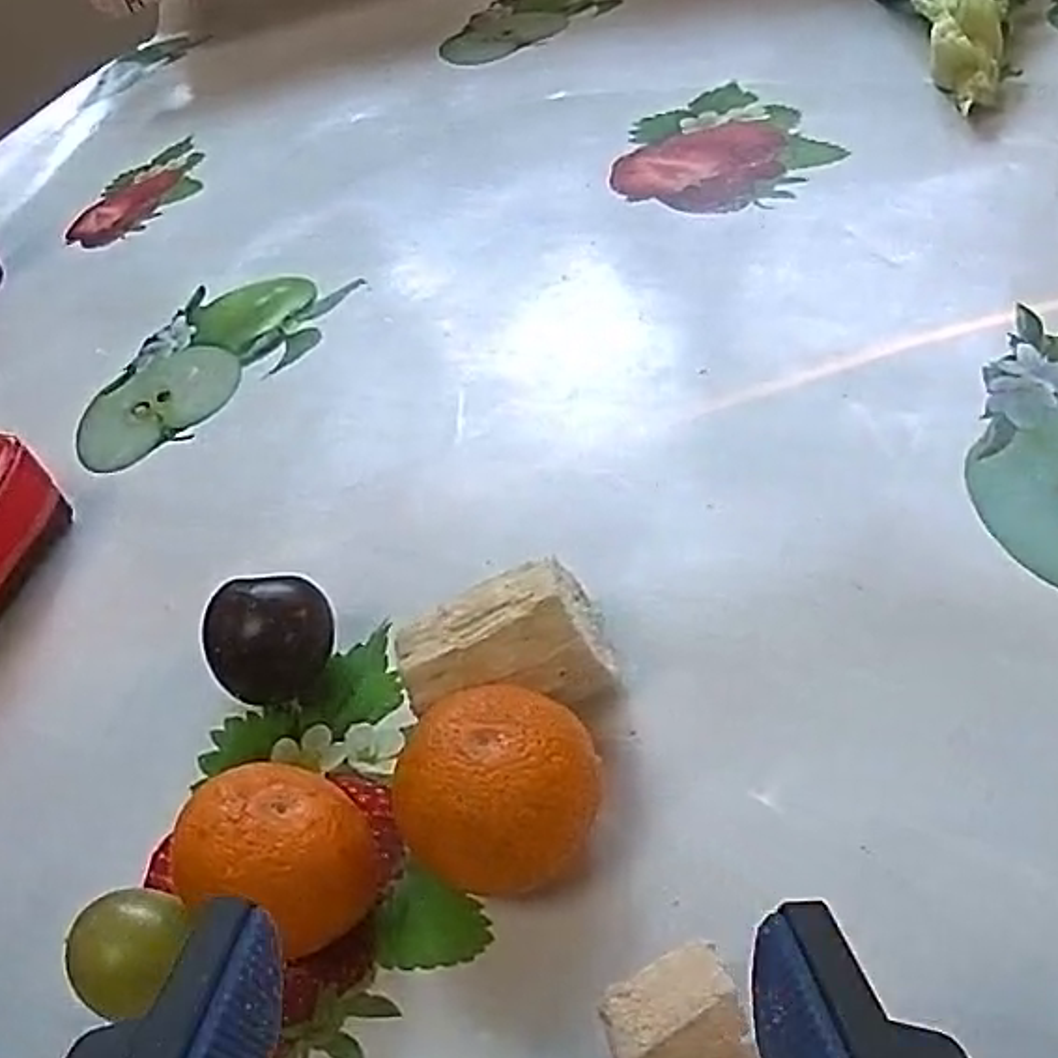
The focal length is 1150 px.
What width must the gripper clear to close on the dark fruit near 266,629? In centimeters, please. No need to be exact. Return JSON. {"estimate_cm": 3}
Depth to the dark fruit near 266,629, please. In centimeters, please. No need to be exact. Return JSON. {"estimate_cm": 23}
